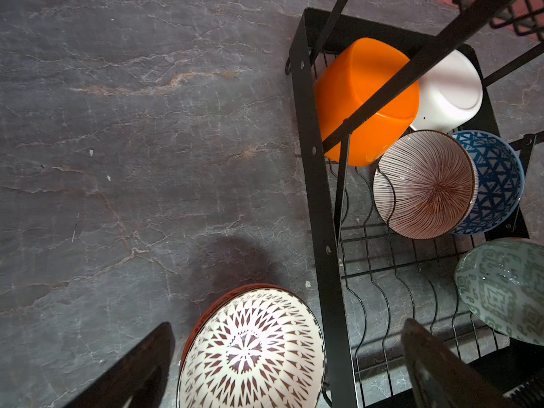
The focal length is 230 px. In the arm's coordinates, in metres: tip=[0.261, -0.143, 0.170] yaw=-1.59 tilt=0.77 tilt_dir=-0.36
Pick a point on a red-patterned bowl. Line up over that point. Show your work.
Red-patterned bowl: pixel (252, 350)
Going straight down, the gripper lands at: (248, 296)
Gap right in the image ≈ 0.009 m
Gap up in the image ≈ -0.048 m
Image right, in the arm's axes = (cos(yaw), sin(yaw)) = (cos(-1.59), sin(-1.59)) = (-0.019, -1.000)
Image up, in the arm's axes = (-sin(yaw), cos(yaw)) = (1.000, -0.019)
Move = gap right × image right + gap up × image up = 0.009 × (-0.019, -1.000) + (-0.048) × (1.000, -0.019) = (-0.048, -0.008) m
Goal = tip + move = (0.261, -0.143) + (-0.048, -0.008) = (0.213, -0.151) m
Distance to move = √((-0.048)² + (-0.008)²) = 0.049 m
Lined up before the move (within 0.02 m)? 0.049 ≥ 0.02, so no
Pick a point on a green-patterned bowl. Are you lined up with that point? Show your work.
Green-patterned bowl: pixel (518, 293)
Going straight down, the gripper lands at: (248, 296)
Gap right in the image ≈ 0.307 m
Gap up in the image ≈ -0.006 m
Image right, in the arm's axes = (cos(yaw), sin(yaw)) = (cos(-1.59), sin(-1.59)) = (-0.019, -1.000)
Image up, in the arm's axes = (-sin(yaw), cos(yaw)) = (1.000, -0.019)
Move = gap right × image right + gap up × image up = 0.307 × (-0.019, -1.000) + (-0.006) × (1.000, -0.019) = (-0.012, -0.307) m
Goal = tip + move = (0.261, -0.143) + (-0.012, -0.307) = (0.249, -0.450) m
Distance to move = √((-0.012)² + (-0.307)²) = 0.307 m
Lined up (within 0.02 m)? 0.307 ≥ 0.02, so no
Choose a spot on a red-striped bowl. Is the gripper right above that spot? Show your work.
Red-striped bowl: pixel (426, 184)
Going straight down, the gripper lands at: (248, 296)
Gap right in the image ≈ 0.217 m
Gap up in the image ≈ 0.116 m
Image right, in the arm's axes = (cos(yaw), sin(yaw)) = (cos(-1.59), sin(-1.59)) = (-0.019, -1.000)
Image up, in the arm's axes = (-sin(yaw), cos(yaw)) = (1.000, -0.019)
Move = gap right × image right + gap up × image up = 0.217 × (-0.019, -1.000) + 0.116 × (1.000, -0.019) = (0.112, -0.219) m
Goal = tip + move = (0.261, -0.143) + (0.112, -0.219) = (0.373, -0.362) m
Distance to move = √(0.112² + (-0.219)²) = 0.246 m
Lined up (within 0.02 m)? 0.246 ≥ 0.02, so no
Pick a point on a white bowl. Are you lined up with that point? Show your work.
White bowl: pixel (451, 92)
Going straight down, the gripper lands at: (248, 296)
Gap right in the image ≈ 0.242 m
Gap up in the image ≈ 0.224 m
Image right, in the arm's axes = (cos(yaw), sin(yaw)) = (cos(-1.59), sin(-1.59)) = (-0.019, -1.000)
Image up, in the arm's axes = (-sin(yaw), cos(yaw)) = (1.000, -0.019)
Move = gap right × image right + gap up × image up = 0.242 × (-0.019, -1.000) + 0.224 × (1.000, -0.019) = (0.219, -0.246) m
Goal = tip + move = (0.261, -0.143) + (0.219, -0.246) = (0.480, -0.389) m
Distance to move = √(0.219² + (-0.246)²) = 0.329 m
Lined up (within 0.02 m)? 0.329 ≥ 0.02, so no
